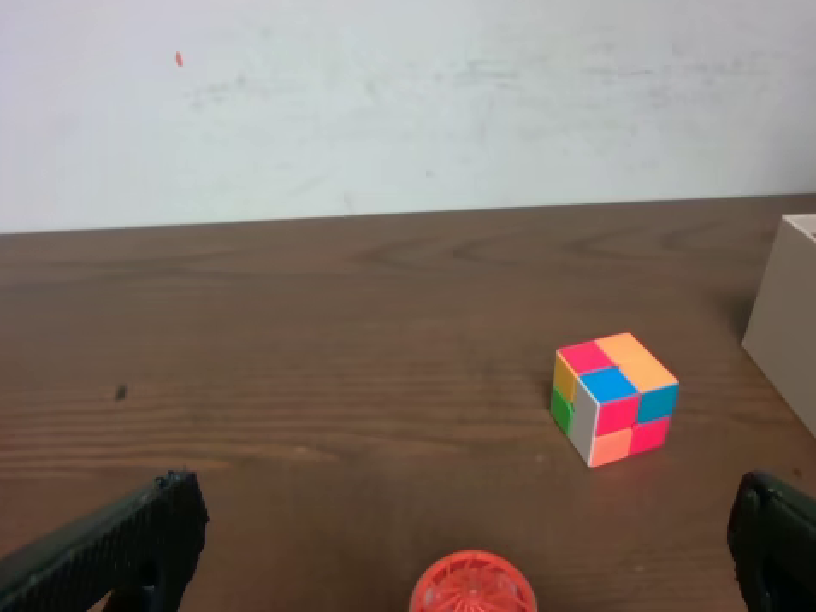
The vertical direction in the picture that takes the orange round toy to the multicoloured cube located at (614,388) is up.
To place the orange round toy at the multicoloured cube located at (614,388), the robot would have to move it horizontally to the right in the image.
